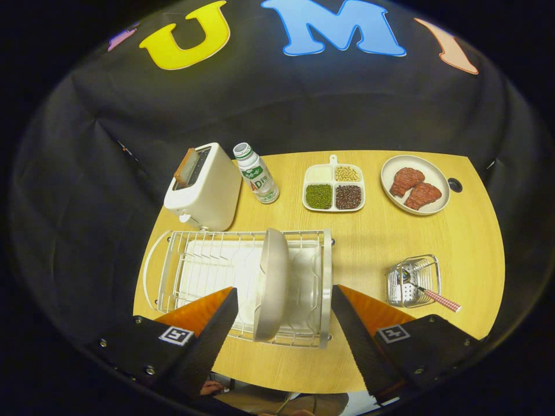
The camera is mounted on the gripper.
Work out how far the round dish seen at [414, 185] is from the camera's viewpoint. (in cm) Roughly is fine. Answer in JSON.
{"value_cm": 40}
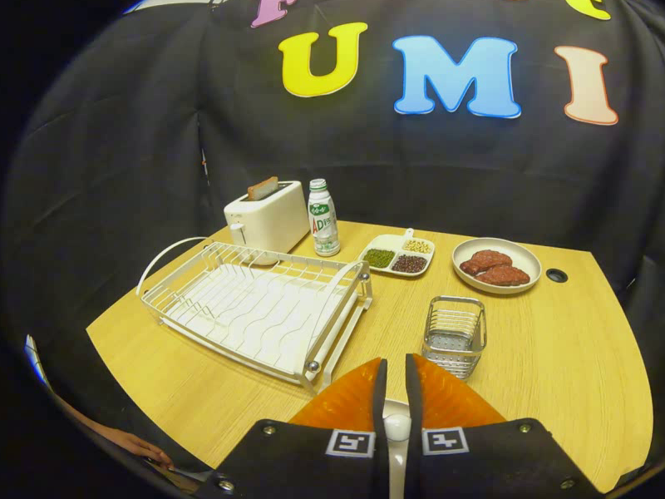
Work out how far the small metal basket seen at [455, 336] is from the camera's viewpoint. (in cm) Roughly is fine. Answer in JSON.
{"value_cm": 35}
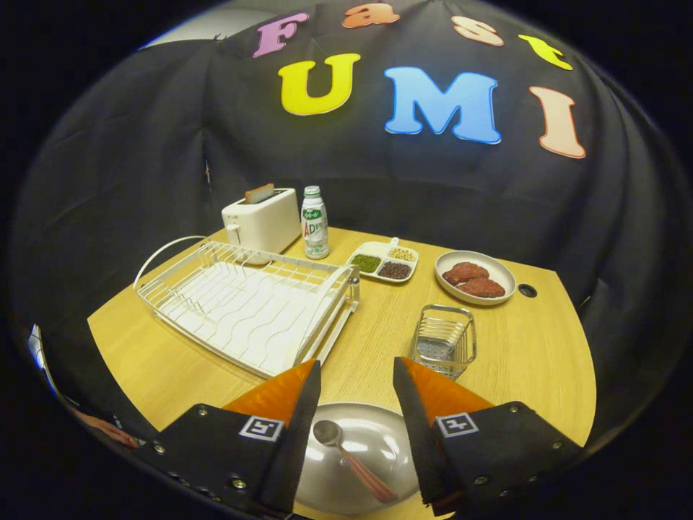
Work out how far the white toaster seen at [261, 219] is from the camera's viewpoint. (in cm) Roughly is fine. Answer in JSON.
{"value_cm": 51}
